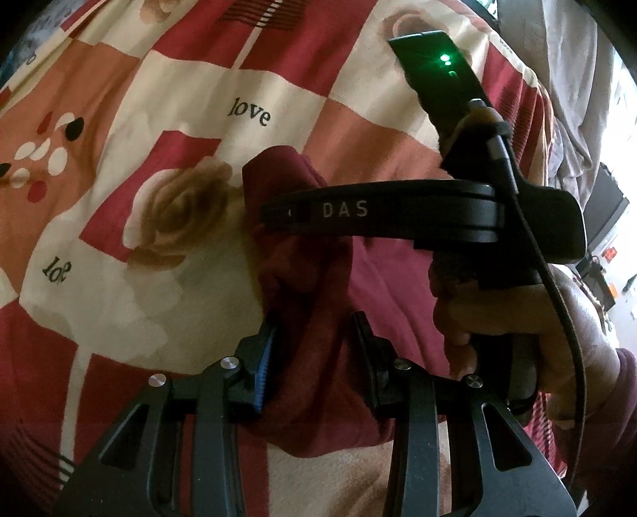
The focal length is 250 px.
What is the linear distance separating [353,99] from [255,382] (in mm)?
300

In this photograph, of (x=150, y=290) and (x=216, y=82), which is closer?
(x=150, y=290)

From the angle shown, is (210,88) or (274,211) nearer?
(274,211)

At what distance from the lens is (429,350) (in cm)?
18.7

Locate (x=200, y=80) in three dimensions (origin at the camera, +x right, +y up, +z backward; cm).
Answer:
(-13.3, 20.9, -20.7)

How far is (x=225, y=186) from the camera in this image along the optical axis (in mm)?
231

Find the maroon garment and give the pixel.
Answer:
(319, 286)

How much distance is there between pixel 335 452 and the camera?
0.382 ft

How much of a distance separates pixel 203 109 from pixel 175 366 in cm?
25.5

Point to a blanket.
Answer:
[120, 100]

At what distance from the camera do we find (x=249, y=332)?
162 millimetres

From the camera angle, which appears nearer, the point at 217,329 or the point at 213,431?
the point at 213,431

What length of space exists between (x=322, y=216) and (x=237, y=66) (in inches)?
10.42

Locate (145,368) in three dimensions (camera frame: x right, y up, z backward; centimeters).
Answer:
(-10.3, -6.5, -11.3)

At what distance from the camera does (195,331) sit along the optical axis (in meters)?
0.147

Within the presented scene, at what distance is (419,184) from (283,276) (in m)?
0.081

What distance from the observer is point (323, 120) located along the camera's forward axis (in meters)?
0.249

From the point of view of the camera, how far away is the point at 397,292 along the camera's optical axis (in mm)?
232

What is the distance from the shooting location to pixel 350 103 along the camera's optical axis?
249 mm
